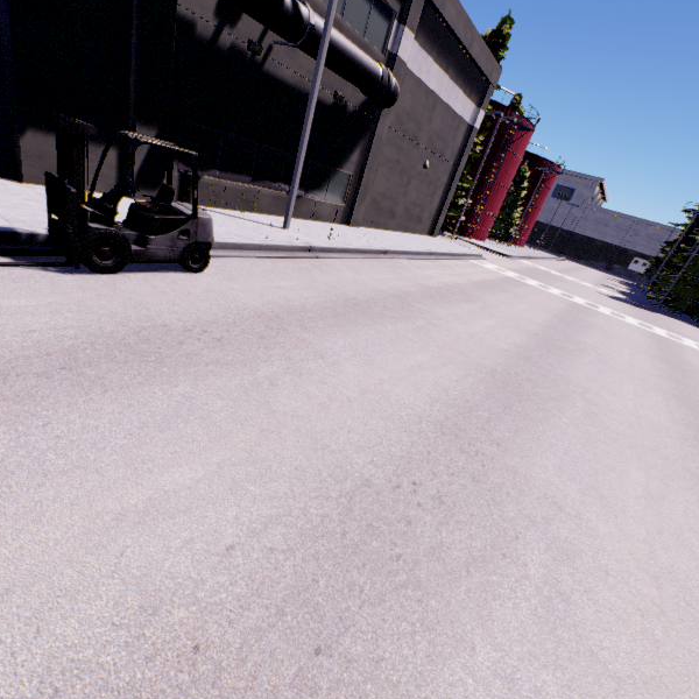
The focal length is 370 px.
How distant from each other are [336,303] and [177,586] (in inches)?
268

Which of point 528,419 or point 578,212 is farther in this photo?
point 578,212

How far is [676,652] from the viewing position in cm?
308

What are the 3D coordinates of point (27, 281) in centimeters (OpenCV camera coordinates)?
(-472, -99, 545)

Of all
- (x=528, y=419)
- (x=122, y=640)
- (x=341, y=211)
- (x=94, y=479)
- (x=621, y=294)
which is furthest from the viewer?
(x=621, y=294)

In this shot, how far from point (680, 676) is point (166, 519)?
4227 millimetres

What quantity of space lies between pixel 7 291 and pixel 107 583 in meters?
4.70

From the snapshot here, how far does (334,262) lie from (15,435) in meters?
10.2

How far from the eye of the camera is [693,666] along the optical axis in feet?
9.89

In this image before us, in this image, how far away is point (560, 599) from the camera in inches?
127

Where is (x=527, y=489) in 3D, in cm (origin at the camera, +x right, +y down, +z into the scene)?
(214, 170, 447)

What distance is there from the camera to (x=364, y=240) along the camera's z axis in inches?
664

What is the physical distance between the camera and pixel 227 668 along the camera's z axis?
2126mm

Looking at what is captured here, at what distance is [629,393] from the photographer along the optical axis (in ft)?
29.8

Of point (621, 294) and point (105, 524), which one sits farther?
point (621, 294)

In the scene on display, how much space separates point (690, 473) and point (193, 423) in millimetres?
7689

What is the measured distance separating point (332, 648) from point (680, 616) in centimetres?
341

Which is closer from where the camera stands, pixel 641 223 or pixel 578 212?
pixel 641 223

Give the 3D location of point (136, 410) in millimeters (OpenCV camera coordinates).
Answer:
(-2164, 628, 3761)

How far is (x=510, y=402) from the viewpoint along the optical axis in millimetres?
6585

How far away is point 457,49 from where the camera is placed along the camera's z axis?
803 inches

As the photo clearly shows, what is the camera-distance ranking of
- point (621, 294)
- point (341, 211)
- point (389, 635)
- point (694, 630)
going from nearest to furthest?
point (389, 635), point (694, 630), point (341, 211), point (621, 294)

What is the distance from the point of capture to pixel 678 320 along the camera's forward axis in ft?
94.7
